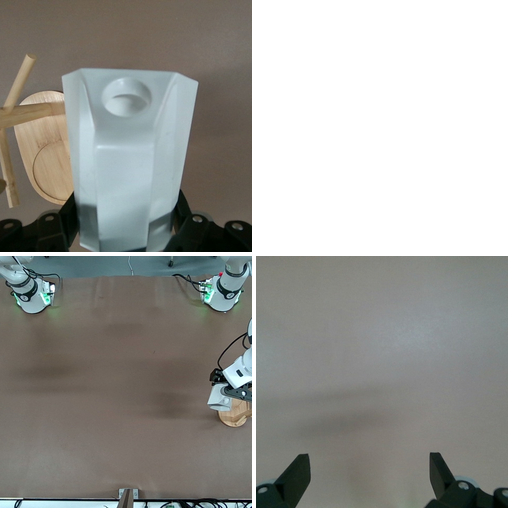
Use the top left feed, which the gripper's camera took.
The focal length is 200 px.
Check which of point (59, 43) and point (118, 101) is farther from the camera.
point (59, 43)
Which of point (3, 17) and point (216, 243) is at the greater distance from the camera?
point (3, 17)
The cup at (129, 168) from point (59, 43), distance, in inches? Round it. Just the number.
13
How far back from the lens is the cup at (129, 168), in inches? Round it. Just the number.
4
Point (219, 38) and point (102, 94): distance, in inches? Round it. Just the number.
13
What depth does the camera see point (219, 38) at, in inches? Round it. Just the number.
14
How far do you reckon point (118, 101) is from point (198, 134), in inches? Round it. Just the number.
12
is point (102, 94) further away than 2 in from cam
yes
